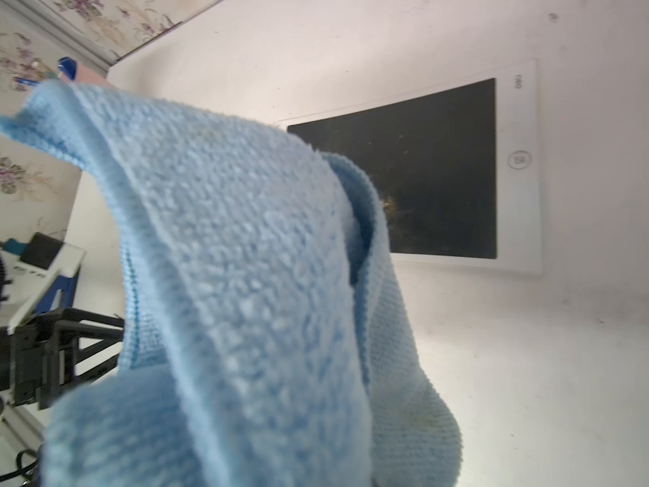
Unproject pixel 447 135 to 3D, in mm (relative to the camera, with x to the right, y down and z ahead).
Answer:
(102, -84, 236)

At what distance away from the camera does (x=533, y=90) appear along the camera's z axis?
0.217m

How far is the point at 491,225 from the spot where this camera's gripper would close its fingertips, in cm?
18.3

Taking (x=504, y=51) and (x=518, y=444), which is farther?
(x=504, y=51)

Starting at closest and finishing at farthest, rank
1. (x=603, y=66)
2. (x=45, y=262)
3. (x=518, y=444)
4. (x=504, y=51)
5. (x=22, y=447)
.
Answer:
1. (x=518, y=444)
2. (x=603, y=66)
3. (x=504, y=51)
4. (x=45, y=262)
5. (x=22, y=447)

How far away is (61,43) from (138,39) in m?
0.185

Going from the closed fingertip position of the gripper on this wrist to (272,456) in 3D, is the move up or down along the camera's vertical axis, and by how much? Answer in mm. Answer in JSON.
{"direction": "up", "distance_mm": 20}

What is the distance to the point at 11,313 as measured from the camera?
24.0 cm

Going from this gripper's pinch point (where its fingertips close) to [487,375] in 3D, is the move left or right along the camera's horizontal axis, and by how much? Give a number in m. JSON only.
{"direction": "right", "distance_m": 0.116}

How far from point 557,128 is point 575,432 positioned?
0.607ft

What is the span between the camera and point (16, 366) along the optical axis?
0.220m

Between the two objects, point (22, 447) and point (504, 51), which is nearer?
point (504, 51)

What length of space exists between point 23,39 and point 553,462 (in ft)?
3.250

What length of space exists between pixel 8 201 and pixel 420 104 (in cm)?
77.4

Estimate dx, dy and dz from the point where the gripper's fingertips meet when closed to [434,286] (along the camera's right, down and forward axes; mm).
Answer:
(90, -19, 123)

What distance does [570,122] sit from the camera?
204 millimetres

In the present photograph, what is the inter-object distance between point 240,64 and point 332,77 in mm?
162

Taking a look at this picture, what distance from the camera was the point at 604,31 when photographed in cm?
20.7

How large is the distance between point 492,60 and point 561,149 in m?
0.089

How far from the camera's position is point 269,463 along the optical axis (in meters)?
0.041

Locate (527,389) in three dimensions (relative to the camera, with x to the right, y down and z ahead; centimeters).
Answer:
(12.9, 8.7, 18.4)

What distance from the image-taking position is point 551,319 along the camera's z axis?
0.613 ft

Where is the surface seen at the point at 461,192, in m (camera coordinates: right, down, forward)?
(0.107, -0.038, 0.223)

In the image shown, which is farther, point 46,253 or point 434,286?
point 46,253

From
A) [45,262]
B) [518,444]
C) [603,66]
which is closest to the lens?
[518,444]

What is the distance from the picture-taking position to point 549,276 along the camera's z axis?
0.192 meters

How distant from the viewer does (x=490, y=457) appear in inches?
7.30
